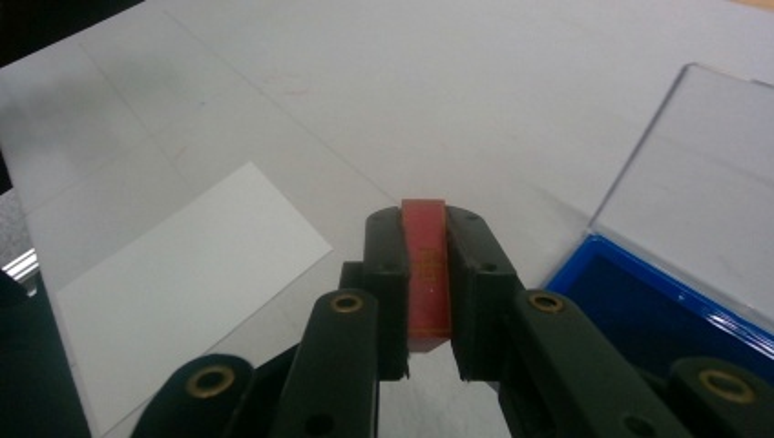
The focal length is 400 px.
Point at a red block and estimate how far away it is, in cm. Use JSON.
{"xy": [426, 269], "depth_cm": 9.3}
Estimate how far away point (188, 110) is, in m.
0.34
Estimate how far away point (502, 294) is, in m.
0.07
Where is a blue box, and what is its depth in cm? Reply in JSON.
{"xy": [670, 316], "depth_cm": 16.9}
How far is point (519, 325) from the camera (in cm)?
6.8
